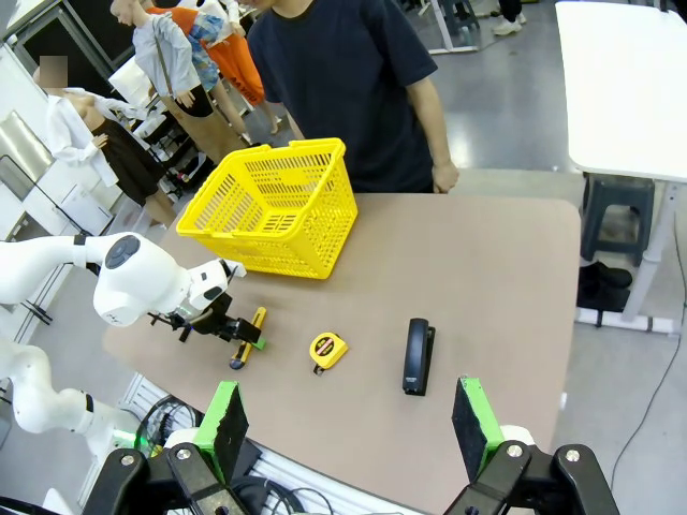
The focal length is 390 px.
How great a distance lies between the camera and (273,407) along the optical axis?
2.213 feet

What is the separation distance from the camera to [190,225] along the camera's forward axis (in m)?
0.826

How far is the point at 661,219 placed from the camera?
2.611ft

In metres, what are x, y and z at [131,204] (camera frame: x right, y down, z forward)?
(-2.140, -0.641, 3.495)

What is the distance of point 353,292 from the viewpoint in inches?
29.67

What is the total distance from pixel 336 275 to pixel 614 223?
4.704ft

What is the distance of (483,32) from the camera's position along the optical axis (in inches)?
121.15

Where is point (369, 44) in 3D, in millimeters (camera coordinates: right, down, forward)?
(58, -498, 769)

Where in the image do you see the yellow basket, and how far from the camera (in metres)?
(274, 209), 1.002 metres

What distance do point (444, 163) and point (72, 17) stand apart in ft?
14.594

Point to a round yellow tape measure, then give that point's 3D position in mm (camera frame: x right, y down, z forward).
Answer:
(327, 348), at (-28, 142, 678)

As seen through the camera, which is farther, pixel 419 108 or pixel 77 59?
pixel 77 59

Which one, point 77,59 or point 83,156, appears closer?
point 83,156

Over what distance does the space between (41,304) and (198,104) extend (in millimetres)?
2943

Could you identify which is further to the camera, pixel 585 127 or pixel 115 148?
pixel 115 148

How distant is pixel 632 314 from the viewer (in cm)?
119.8

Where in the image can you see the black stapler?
(418, 357)

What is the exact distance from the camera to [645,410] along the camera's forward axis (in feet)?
3.472

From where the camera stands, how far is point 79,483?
1.845 m

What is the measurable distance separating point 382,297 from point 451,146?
1.869 metres
